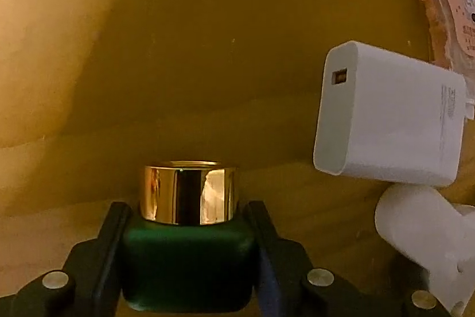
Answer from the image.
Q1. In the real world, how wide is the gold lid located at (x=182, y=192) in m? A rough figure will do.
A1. 0.02 metres.

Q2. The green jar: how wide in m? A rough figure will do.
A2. 0.03 metres.

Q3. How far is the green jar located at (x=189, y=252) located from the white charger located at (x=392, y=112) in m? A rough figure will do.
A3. 0.08 metres.

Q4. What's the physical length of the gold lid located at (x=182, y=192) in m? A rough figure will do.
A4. 0.03 metres.

